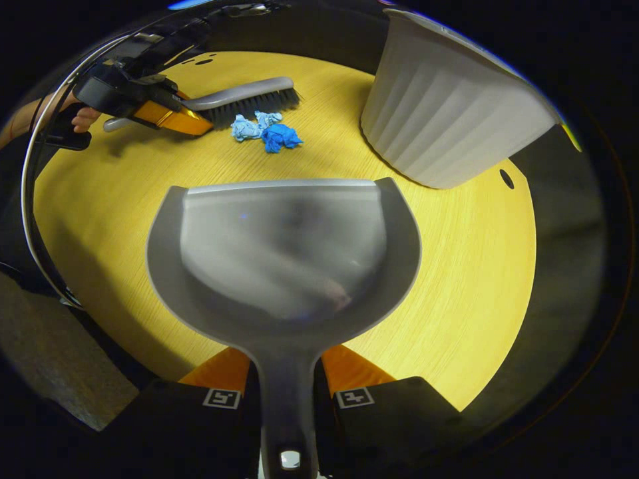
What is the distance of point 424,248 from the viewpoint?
24.0 cm

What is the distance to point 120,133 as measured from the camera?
0.229 meters

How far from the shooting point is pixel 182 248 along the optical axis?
160mm

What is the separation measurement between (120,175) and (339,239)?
1.117 feet

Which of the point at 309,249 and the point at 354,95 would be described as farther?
the point at 354,95

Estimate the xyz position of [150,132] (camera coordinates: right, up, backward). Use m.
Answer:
(-0.281, 0.220, -0.235)

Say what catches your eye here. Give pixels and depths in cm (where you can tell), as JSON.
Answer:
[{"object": "bin", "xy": [446, 120]}, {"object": "dustpan", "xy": [284, 253], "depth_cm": 17.9}, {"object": "trash", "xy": [268, 136], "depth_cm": 23.2}]

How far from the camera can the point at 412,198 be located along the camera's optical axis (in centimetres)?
25.7

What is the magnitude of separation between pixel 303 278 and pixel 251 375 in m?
0.102

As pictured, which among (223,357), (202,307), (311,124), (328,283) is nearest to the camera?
(223,357)

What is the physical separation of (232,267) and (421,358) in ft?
0.806

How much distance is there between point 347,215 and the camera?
191 millimetres

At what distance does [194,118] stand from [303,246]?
0.230 m

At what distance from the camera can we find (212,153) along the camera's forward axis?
237 millimetres

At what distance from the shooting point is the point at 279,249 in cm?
17.9

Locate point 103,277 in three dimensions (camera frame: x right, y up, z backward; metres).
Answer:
(-0.280, -0.057, -0.166)

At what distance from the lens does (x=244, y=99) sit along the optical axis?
22.0cm

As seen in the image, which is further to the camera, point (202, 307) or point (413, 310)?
point (413, 310)
